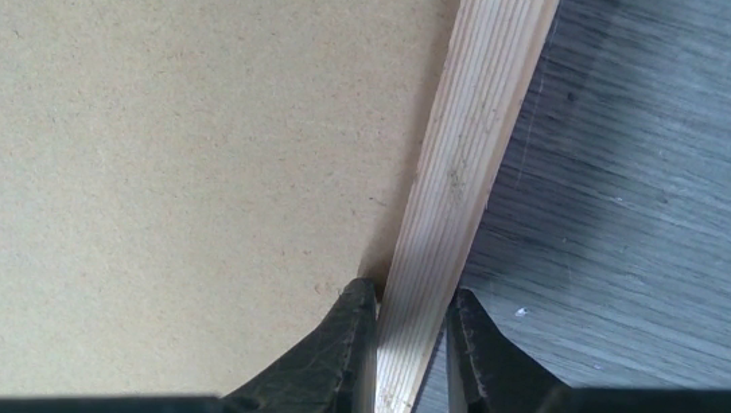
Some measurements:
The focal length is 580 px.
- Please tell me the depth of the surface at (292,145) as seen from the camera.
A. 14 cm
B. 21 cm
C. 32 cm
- A
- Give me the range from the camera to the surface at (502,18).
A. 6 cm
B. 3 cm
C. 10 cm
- C
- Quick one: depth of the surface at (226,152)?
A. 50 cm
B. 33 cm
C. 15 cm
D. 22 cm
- C
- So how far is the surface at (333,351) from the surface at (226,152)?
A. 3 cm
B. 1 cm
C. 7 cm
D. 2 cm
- C
